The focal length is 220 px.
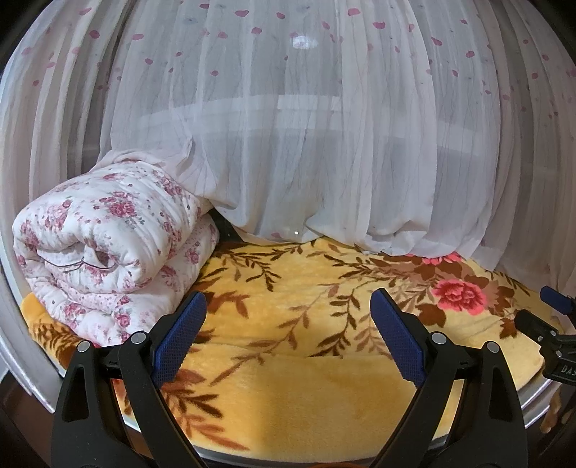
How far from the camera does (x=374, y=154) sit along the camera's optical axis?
1.999 ft

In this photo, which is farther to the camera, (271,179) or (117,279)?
(271,179)

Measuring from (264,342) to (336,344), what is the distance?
0.14 metres

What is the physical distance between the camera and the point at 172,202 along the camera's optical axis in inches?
17.46

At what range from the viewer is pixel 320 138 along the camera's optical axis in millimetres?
618

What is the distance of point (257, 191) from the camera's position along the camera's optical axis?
2.134 ft

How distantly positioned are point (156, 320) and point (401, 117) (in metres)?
0.85

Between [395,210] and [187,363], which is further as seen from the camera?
[395,210]

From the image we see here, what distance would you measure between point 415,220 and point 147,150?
835mm

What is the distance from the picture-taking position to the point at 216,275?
0.58m

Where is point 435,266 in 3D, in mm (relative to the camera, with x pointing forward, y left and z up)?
(636, -498, -112)

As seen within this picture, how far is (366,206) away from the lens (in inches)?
25.78

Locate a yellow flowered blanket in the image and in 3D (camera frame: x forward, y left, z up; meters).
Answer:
(298,388), at (0.273, -0.013, -0.232)

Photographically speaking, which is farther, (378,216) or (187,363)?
(378,216)

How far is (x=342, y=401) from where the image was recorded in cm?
24.9

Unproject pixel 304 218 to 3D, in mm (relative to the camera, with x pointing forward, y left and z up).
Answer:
(731, -47, 50)

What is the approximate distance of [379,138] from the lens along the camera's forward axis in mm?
593

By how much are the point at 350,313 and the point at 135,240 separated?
1.494ft
